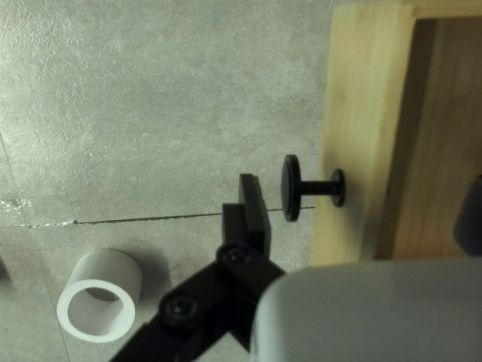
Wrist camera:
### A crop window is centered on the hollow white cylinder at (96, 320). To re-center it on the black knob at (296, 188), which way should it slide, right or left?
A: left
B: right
B

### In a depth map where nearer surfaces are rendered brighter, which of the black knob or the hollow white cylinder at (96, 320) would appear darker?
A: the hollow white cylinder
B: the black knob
A

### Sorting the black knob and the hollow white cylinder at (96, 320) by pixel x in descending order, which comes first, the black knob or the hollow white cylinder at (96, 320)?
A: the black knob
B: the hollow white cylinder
A

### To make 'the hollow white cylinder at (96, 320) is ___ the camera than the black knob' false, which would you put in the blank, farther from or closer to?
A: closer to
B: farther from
A

